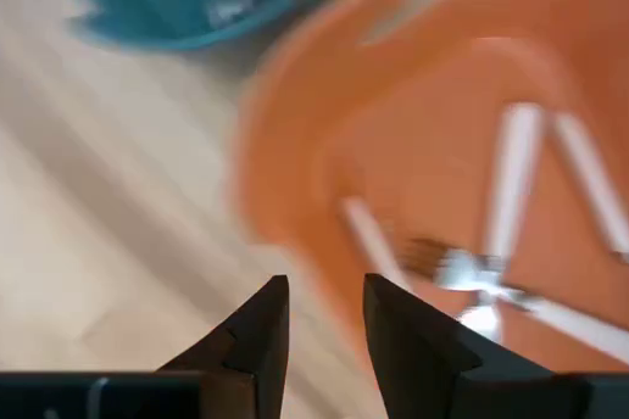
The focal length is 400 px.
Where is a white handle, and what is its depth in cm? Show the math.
Location: (522, 117)
Edges: (499, 258), (525, 104)
Span in pixels = √((525 - 499)² + (258 - 104)²) = 156 px
Real span ≈ 8.6 cm
Depth = focal length · real span / span in pixels = 400 · 8.6 / 156 = 22.1 cm
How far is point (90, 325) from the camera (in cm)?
24.8
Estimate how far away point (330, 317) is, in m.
0.242
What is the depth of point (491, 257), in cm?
22.7
